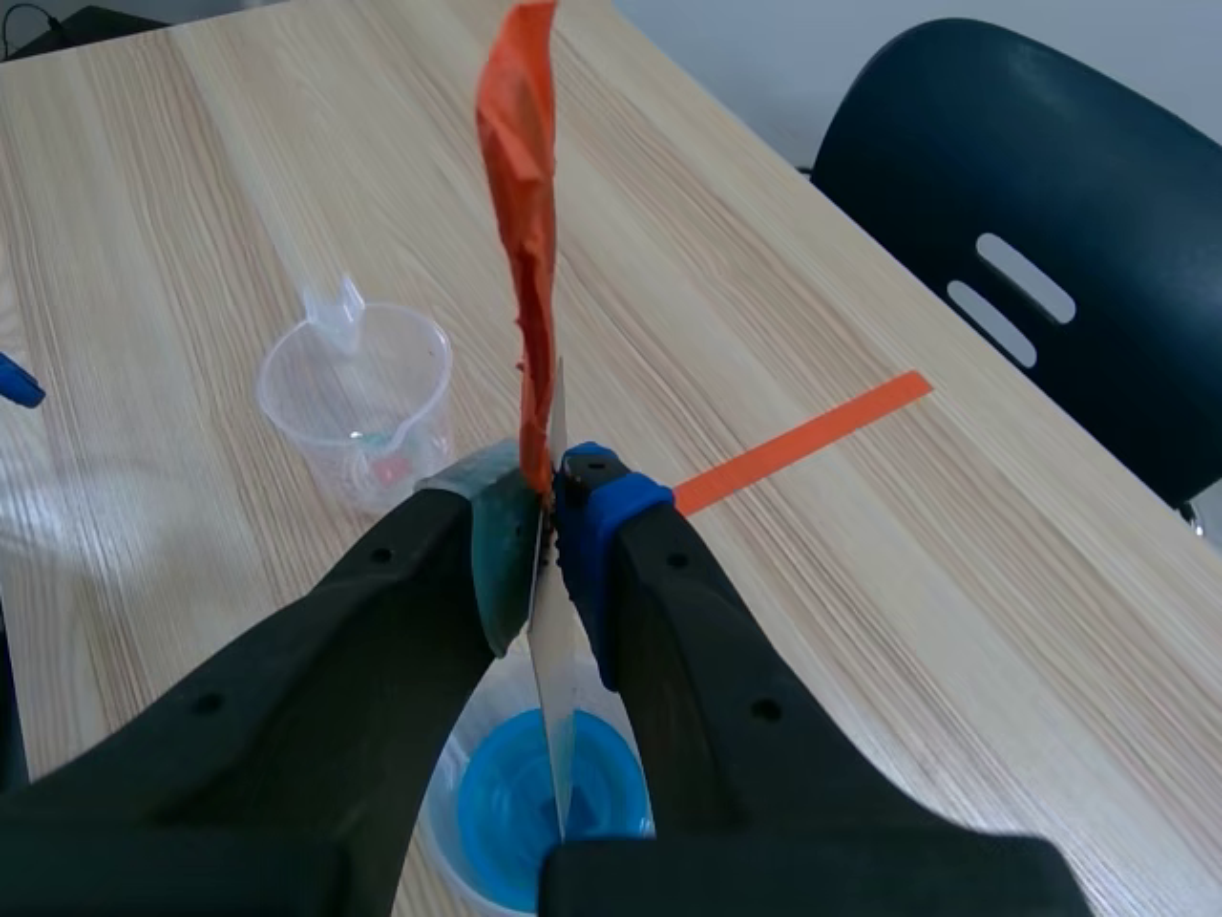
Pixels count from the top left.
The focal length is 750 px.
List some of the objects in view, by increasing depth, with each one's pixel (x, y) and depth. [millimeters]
- orange strip: [514, 106]; 83 mm
- clear cup with blue liquid: [487, 822]; 325 mm
- clear plastic measuring cup: [359, 388]; 433 mm
- orange strip: [766, 459]; 452 mm
- dark blue plastic chair: [957, 130]; 662 mm

